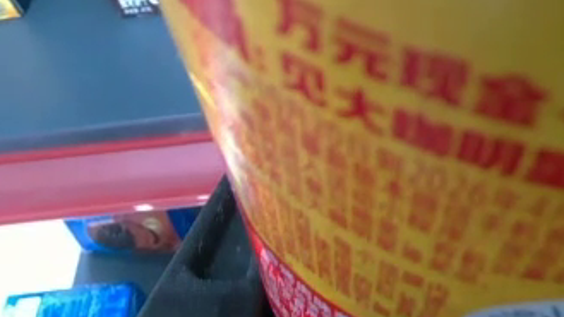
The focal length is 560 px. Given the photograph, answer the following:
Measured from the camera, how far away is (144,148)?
293 mm

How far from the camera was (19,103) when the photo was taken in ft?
1.060

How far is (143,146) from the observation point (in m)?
0.293

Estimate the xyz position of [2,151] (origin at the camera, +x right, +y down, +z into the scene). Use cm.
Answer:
(-13.5, -0.4, 30.6)

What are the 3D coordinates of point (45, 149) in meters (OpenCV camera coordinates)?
(-0.114, -0.004, 0.301)

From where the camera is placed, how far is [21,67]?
340 mm

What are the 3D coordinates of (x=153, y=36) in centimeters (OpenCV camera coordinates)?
(-7.1, -6.9, 33.6)

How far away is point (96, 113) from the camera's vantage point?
1.017 ft

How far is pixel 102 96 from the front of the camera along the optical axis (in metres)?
0.317

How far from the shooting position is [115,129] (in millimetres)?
300

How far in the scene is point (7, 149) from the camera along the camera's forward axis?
0.306 meters

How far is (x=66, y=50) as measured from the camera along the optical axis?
341 mm
